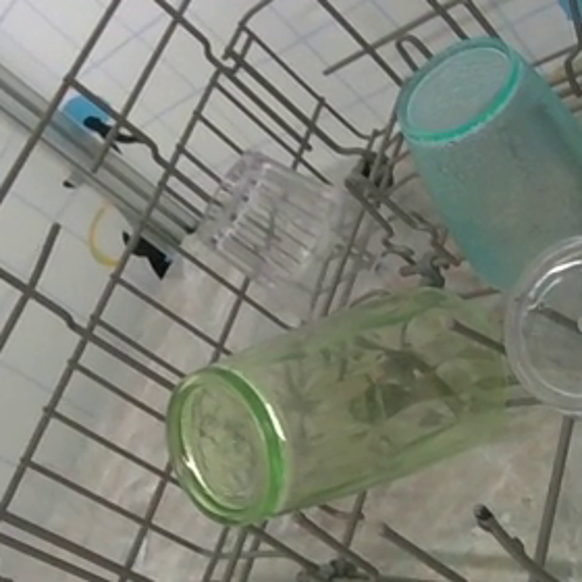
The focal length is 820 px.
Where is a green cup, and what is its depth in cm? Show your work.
Position in the image: (335, 404)
Edge pixels: (305, 325), (370, 487)
Apparent size = sqrt((370 - 305)^2 + (487 - 325)^2) = 175 px
True size ≈ 6.7 cm
Distance from the camera = focal length * true size / apparent size = 820 * 6.7 / 175 = 31.4 cm
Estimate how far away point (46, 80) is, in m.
0.822
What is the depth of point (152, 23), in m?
0.694
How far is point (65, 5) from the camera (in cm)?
71.3
